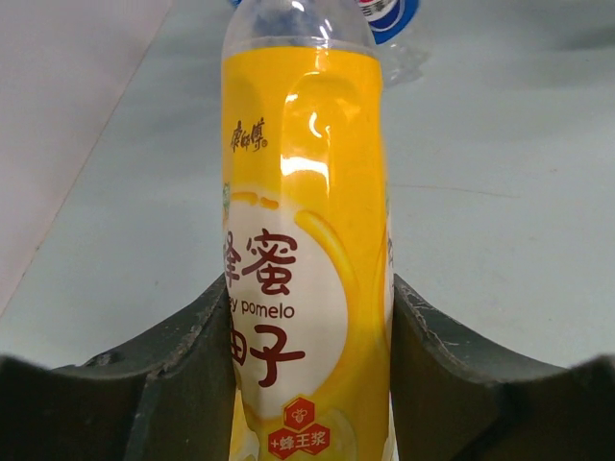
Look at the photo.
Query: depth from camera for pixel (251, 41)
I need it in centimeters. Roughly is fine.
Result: 10 cm.
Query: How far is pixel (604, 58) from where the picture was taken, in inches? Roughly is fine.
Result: 14 in.
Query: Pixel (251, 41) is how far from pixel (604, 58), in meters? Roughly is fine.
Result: 0.40 m.
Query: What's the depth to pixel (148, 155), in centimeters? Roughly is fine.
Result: 58 cm.
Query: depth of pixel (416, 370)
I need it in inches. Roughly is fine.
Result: 4 in.
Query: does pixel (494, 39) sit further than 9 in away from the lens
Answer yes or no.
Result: Yes.
